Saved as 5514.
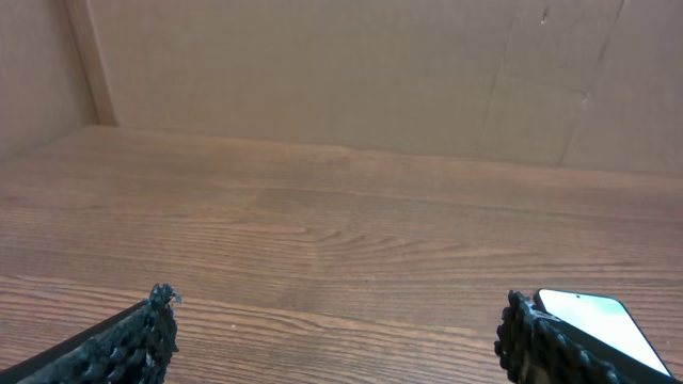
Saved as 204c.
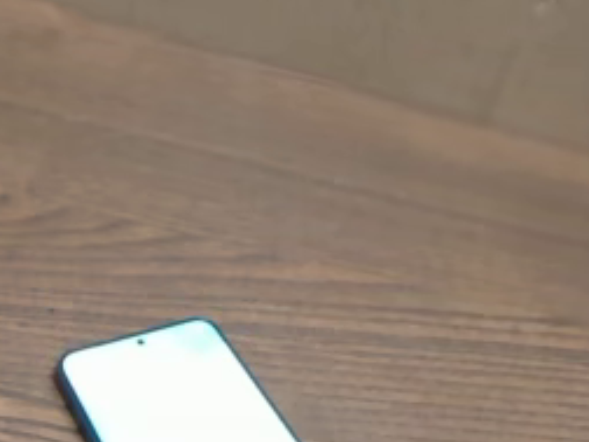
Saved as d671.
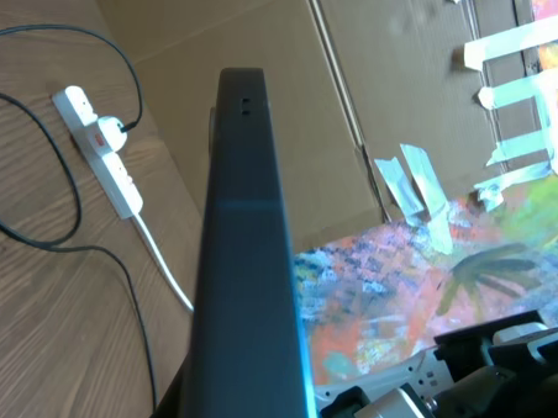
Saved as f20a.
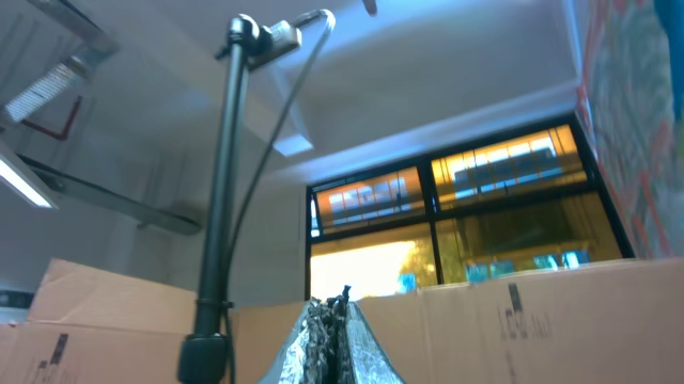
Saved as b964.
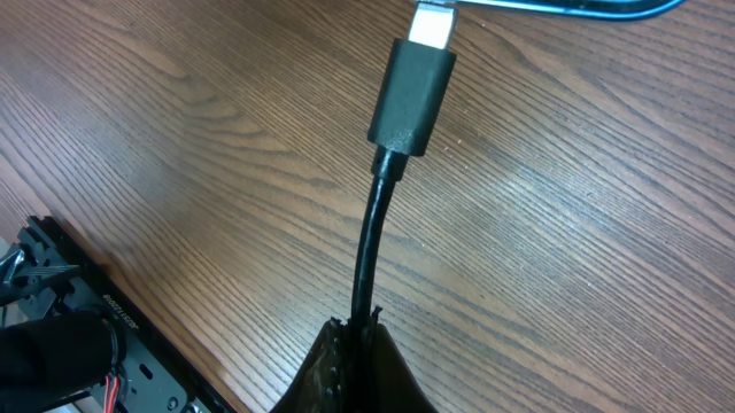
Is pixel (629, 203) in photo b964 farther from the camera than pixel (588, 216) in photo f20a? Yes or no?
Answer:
no
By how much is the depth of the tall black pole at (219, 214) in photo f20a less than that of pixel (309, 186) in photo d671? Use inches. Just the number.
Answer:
29.7
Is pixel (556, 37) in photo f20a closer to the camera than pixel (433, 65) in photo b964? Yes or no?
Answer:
no
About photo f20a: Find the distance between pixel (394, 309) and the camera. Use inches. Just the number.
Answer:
38.8
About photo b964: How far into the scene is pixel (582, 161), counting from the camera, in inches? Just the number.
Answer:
9.9
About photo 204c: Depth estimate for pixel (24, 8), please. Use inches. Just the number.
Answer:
21.7
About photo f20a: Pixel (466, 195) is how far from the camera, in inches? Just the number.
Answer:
115.4
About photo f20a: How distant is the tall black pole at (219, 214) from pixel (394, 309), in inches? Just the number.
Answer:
32.2
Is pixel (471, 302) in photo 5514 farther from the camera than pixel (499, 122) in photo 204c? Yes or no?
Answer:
no
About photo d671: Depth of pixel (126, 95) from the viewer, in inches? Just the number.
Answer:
32.4
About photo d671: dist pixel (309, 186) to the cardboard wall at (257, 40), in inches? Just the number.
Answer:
14.6
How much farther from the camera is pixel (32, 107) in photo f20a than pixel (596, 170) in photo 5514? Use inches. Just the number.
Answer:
62.8
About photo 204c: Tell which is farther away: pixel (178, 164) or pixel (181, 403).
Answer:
pixel (178, 164)
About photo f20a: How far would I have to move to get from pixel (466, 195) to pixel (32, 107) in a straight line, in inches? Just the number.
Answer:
124.9
